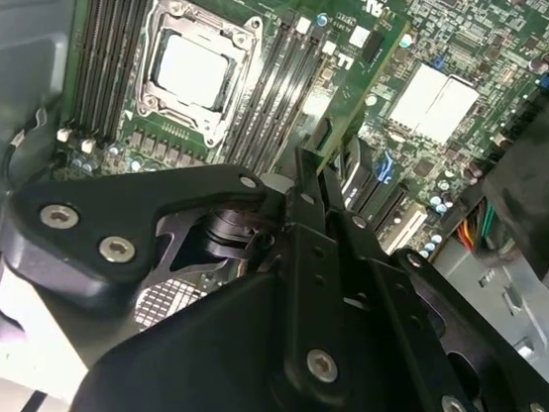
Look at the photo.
### Estimate the true distance between the spot at pixel <471, 71> and the spot at pixel <502, 112>. Give it in mm.
~38 millimeters.

### From where this photo was taken, how far away is the spot at pixel <514, 290>? Give it in mm.
~234 millimeters.

### What is the depth value of the spot at pixel <279, 23>? Give it in mm.
~252 millimeters.

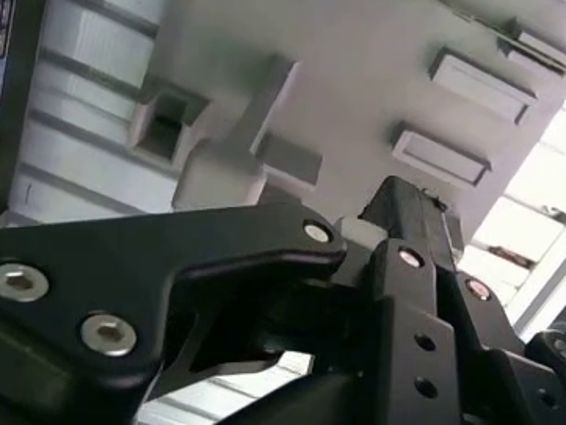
### Estimate the true distance between the spot at pixel <121, 292> and the spot at pixel <293, 181>. Give it in mm.
~262 millimeters.

### From where this photo was taken, how far away is the spot at pixel <552, 47>? Give it in mm.
~304 millimeters.

### What is the depth value of the spot at pixel <293, 181>? Give it in mm.
~340 millimeters.

